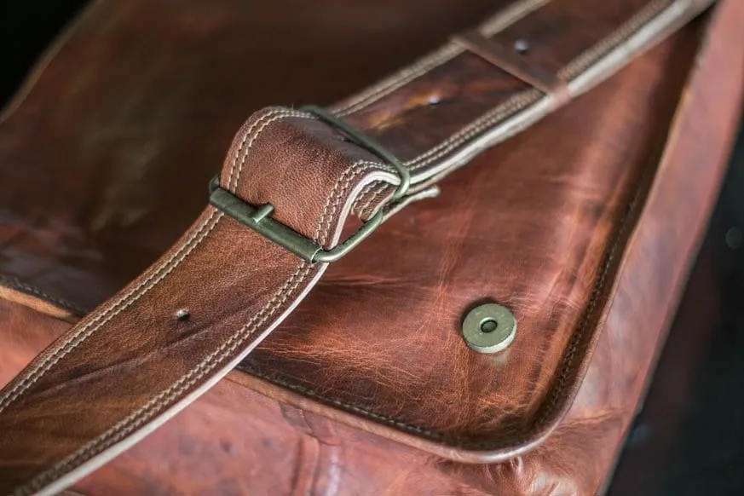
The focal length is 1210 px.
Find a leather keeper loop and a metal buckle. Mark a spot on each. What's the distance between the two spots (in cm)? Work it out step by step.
Leather keeper loop: pixel (515, 65), depth ≈ 42.1 cm
Metal buckle: pixel (290, 233), depth ≈ 36.2 cm
Difference across the image ≈ 9.5 cm
Depth difference = 42.1 - 36.2 = 5.9 cm
Distance = sqrt(difference across the image^2 + depth difference^2) = sqrt(9.5^2 + 5.9^2) = 11.2 cm
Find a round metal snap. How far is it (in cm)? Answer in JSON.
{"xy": [489, 328], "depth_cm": 36.4}
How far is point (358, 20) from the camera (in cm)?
48.1
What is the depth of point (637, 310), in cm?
39.8
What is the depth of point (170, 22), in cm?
49.3
